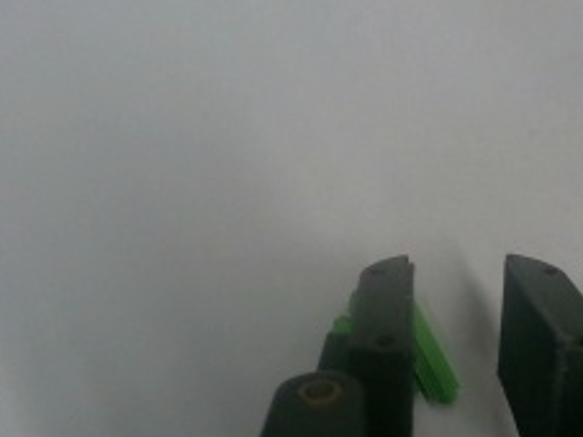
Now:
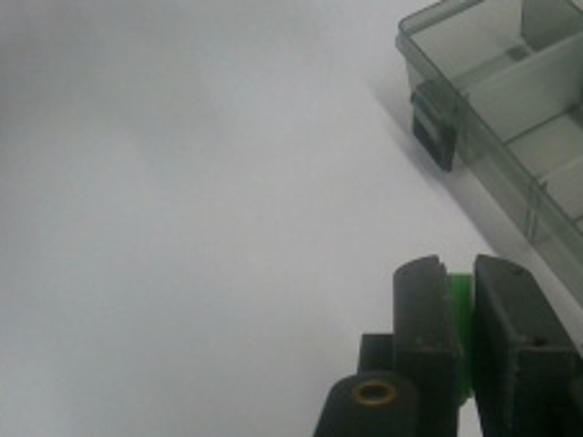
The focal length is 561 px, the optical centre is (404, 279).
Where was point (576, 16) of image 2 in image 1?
out of view
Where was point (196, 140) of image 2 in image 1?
out of view
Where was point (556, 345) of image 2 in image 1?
on the gripper
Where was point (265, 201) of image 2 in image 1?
out of view
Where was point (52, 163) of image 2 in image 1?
out of view
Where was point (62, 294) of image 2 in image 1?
out of view
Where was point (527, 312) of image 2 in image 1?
on the gripper
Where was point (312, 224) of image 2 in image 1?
out of view
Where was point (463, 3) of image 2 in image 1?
out of view
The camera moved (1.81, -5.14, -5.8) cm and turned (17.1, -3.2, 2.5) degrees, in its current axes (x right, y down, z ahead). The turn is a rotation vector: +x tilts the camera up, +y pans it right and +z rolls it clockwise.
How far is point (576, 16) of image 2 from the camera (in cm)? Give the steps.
Match in image 1: out of view, so can't triangulate
Depth ≈ 22.1 cm
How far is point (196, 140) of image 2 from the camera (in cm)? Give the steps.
Match in image 1: out of view, so can't triangulate
Depth ≈ 26.9 cm
